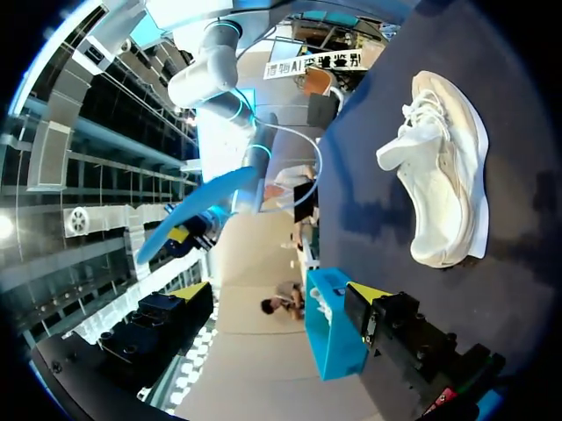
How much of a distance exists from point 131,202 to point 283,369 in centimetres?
525.2

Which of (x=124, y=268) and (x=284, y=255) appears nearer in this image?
(x=284, y=255)

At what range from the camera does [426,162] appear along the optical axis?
0.646 ft

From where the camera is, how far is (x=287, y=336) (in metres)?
2.083

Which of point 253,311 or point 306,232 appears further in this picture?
point 253,311

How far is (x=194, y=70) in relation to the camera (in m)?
0.317

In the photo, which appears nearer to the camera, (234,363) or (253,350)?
(234,363)

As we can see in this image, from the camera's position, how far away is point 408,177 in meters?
0.197

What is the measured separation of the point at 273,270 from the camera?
2.604 m

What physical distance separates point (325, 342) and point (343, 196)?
60.6 centimetres

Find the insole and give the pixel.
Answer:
(197, 210)

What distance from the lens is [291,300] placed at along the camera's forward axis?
7.667 feet

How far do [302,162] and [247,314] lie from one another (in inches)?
86.16

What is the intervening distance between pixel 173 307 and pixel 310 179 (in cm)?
180.4

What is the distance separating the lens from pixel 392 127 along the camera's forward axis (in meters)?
0.336

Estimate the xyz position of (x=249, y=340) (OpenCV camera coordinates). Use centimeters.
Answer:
(-37.9, 161.8, 197.0)

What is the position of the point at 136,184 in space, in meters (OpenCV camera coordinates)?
(-4.103, -0.871, 4.133)

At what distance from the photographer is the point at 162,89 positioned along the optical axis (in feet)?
13.564
